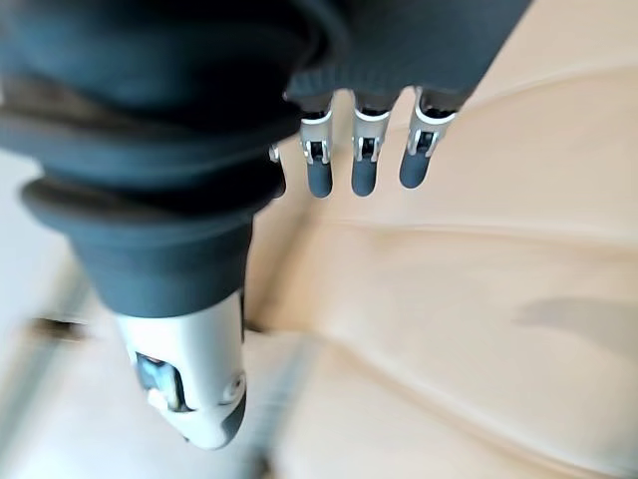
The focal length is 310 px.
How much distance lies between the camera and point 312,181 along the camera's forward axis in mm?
187

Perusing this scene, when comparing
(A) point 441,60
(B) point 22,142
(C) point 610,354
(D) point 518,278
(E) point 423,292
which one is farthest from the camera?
(E) point 423,292

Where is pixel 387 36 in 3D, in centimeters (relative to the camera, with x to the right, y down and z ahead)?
(1.6, -4.1, 6.0)

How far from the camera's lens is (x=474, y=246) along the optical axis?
1.181 ft

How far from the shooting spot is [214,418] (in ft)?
0.288

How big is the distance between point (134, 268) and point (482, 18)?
85 mm

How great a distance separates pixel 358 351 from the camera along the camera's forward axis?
0.432 metres

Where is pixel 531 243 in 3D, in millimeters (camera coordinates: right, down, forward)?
(227, -10, 316)

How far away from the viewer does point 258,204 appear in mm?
66

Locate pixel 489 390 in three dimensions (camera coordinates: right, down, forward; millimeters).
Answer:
(174, 128, 297)

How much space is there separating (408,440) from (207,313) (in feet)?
1.142

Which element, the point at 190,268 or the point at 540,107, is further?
the point at 540,107

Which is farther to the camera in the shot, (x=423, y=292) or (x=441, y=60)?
(x=423, y=292)

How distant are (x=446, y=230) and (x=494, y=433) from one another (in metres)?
0.221

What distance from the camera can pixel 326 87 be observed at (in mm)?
73

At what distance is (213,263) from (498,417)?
327 millimetres

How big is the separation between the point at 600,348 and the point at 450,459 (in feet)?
0.537

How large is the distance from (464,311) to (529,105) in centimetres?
25.3

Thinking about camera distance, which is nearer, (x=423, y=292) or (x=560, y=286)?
(x=560, y=286)

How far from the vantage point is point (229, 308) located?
0.255 ft

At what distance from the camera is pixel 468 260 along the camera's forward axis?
36.0 cm

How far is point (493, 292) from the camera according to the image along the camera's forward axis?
32.5 cm

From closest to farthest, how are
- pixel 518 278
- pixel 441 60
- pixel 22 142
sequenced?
1. pixel 22 142
2. pixel 441 60
3. pixel 518 278
